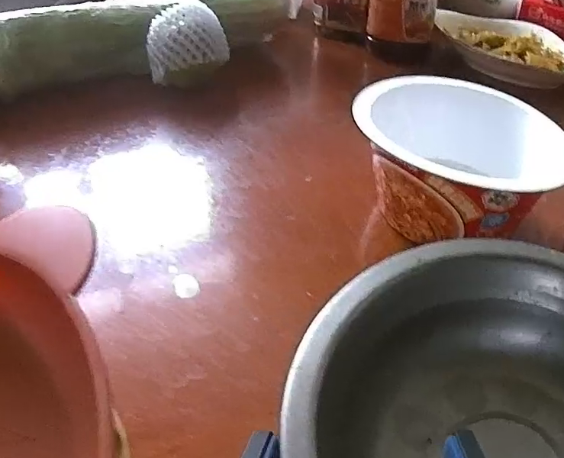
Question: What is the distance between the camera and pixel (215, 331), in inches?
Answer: 7.3 inches, roughly.

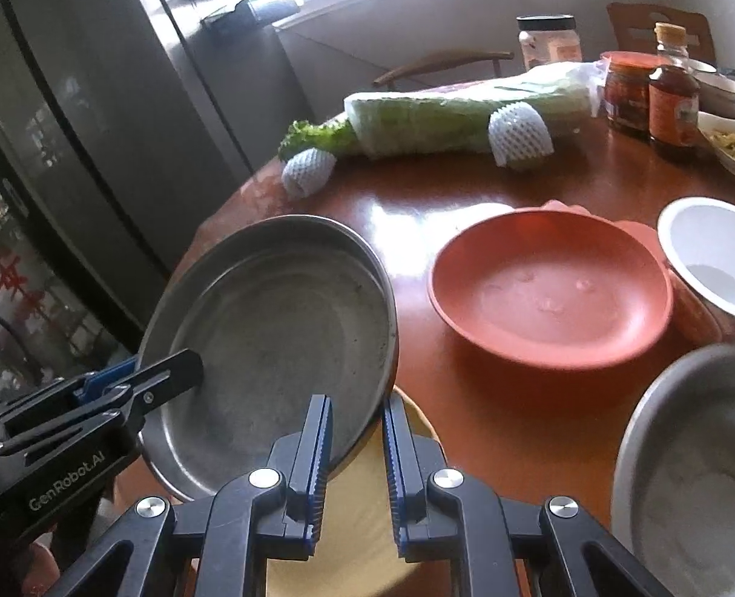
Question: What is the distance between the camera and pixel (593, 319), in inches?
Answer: 7.9 inches, roughly.

